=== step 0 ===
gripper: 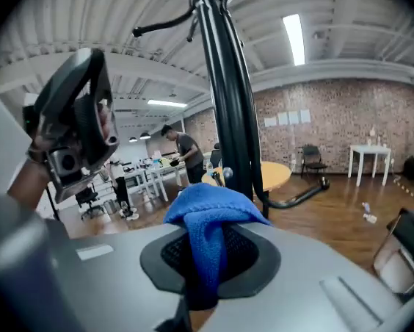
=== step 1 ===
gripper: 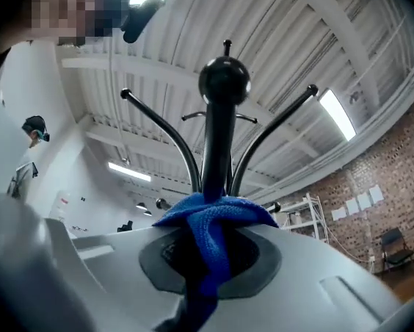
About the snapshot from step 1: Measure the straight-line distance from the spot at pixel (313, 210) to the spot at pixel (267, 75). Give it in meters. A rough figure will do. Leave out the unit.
2.5

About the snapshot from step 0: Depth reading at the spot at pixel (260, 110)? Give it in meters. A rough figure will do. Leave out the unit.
2.7

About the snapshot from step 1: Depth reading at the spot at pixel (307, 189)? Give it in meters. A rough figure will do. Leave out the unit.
2.3

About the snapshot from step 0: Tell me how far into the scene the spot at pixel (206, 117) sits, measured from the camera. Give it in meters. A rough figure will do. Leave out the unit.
4.0

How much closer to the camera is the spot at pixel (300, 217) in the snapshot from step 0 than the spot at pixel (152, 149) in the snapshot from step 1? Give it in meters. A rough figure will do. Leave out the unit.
1.2

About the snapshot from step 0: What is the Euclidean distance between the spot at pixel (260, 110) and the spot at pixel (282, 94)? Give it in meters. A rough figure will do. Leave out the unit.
0.7

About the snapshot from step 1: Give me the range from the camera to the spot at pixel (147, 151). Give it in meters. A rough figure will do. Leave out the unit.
2.3

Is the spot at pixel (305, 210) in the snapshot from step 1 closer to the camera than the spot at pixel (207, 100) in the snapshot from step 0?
yes

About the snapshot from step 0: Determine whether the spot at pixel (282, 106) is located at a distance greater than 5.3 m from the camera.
no

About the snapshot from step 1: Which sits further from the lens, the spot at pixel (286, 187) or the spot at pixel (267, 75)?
spot at pixel (286, 187)

